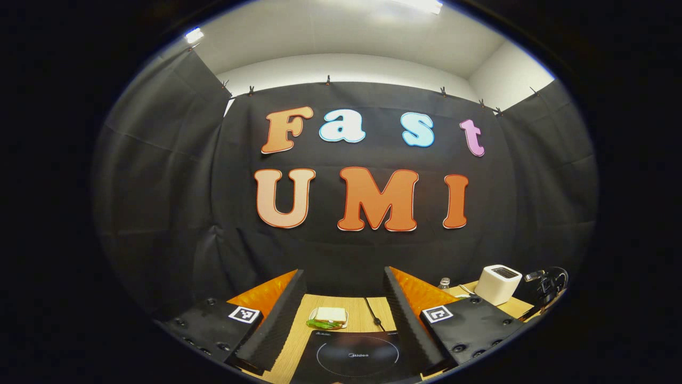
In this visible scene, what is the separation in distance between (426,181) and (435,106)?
1.756 feet

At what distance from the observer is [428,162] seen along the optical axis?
0.713 metres

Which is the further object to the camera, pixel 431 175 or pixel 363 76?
pixel 363 76

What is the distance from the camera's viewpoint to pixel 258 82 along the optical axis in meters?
1.396

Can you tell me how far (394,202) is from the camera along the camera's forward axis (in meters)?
0.703

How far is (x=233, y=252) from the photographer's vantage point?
0.692 m

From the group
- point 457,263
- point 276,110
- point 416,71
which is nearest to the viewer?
point 457,263

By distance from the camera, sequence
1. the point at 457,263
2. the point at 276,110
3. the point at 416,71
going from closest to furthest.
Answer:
the point at 457,263, the point at 276,110, the point at 416,71

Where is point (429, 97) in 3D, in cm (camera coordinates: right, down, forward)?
(54.1, -65.7, 78.2)

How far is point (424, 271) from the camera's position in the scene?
2.187 ft

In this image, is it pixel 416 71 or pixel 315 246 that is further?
pixel 416 71

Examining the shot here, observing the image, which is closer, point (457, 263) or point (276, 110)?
point (457, 263)

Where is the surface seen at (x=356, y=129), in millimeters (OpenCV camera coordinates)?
(77, -334, 753)

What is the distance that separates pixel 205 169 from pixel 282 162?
423mm

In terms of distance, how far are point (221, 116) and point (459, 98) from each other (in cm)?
155.7

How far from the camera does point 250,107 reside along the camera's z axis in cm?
81.1

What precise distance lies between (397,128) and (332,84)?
0.511m

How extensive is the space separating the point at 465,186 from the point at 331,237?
70.6 cm

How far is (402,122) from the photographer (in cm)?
74.8

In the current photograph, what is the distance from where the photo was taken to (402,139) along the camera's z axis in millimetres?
735

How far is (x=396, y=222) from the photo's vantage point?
0.695m

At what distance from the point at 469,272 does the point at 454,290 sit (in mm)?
142

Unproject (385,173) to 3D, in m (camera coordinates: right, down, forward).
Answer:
(0.196, -0.092, 0.718)
